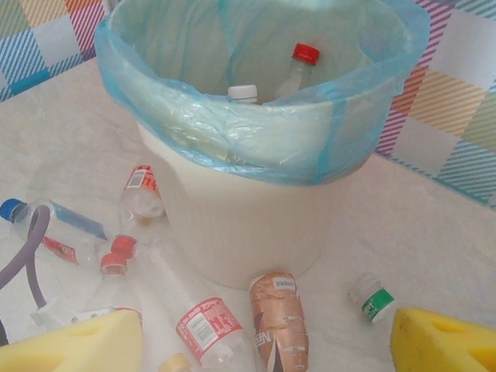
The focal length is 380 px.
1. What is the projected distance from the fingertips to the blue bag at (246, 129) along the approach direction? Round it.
18 centimeters in the pointing direction.
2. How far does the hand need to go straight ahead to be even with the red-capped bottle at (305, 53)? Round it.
Approx. 39 centimeters.
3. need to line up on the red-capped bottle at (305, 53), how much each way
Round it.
It needs 5 centimeters to the right and 2 centimeters up.
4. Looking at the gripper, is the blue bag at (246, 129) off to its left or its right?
Hmm, left.
